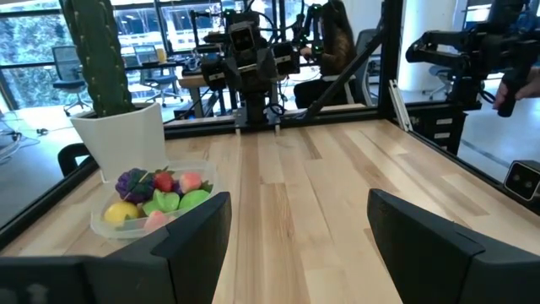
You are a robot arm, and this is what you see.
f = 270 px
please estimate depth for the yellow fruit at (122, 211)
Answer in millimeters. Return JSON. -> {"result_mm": 364}
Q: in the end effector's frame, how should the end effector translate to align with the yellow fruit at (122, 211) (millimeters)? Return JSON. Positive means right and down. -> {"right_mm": -212, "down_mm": 140}
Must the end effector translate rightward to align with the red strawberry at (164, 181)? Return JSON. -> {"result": false}
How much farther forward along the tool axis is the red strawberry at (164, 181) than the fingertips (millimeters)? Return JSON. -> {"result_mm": 276}
